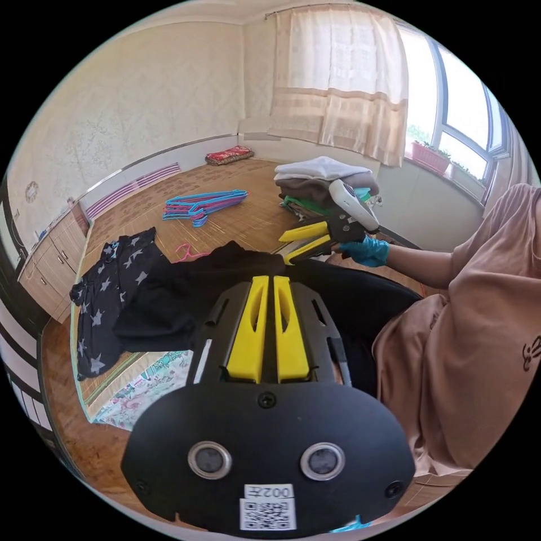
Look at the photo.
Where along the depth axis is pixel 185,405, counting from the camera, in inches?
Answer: 1.6 in
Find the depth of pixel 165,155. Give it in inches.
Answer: 49.4 in
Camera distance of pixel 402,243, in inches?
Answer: 51.5 in
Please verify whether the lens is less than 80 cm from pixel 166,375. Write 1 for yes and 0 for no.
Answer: 1
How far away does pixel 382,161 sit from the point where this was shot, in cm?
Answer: 95.4 cm
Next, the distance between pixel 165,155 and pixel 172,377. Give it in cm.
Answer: 209.6 cm
